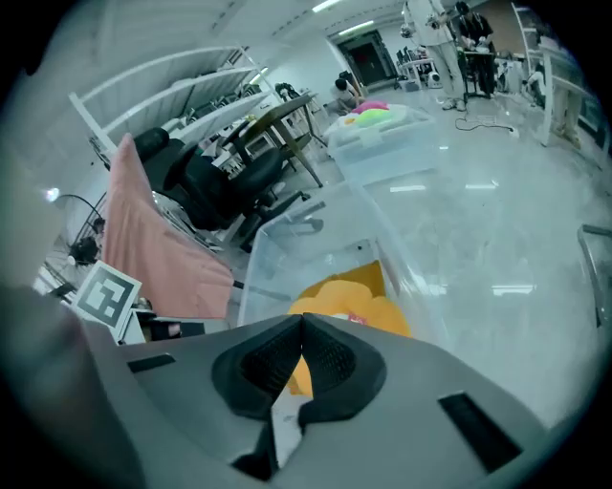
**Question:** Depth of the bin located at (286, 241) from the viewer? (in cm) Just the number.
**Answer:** 62.6

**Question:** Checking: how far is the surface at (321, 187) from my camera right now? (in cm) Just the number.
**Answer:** 107.7

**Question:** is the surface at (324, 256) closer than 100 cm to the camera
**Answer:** yes

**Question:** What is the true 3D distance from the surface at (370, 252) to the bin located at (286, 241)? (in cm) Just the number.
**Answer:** 35.9

